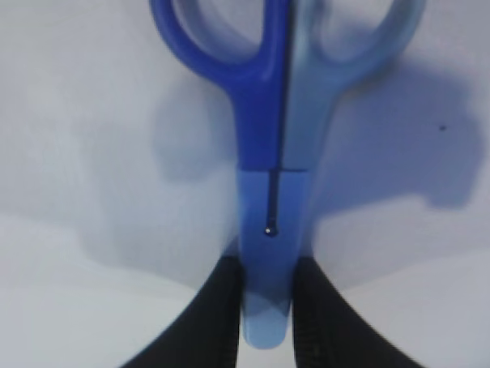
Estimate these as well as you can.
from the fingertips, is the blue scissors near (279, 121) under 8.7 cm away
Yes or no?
yes
